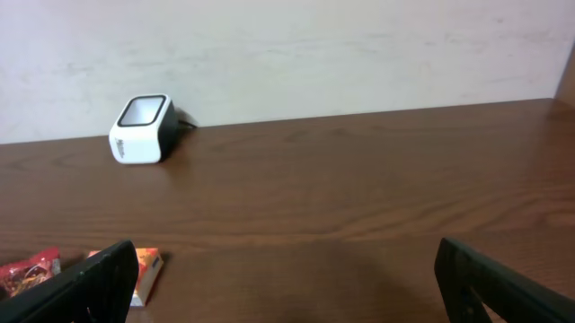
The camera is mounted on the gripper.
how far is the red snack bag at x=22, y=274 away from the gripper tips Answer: Approx. 0.307 meters
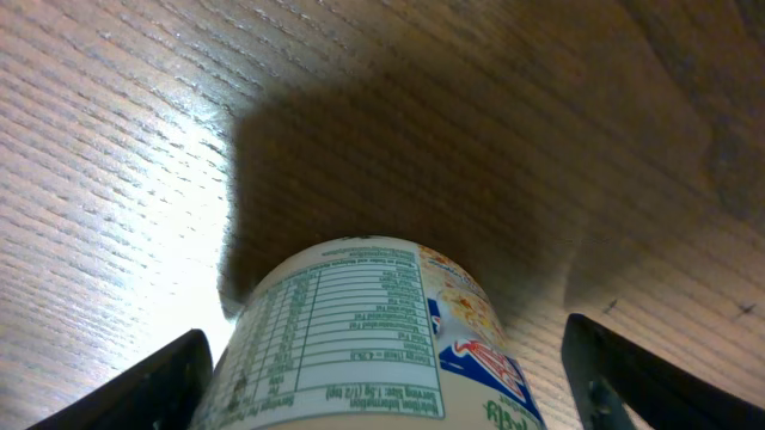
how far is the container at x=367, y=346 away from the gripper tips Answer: Approx. 0.036 meters
